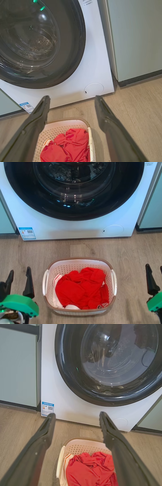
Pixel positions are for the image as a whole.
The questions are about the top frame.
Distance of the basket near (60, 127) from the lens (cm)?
52.2 cm

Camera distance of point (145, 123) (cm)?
53.6 cm

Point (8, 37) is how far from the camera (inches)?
17.4 in

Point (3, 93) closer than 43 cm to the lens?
no

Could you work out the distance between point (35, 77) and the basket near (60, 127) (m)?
0.274 m

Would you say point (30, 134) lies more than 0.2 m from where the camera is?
no

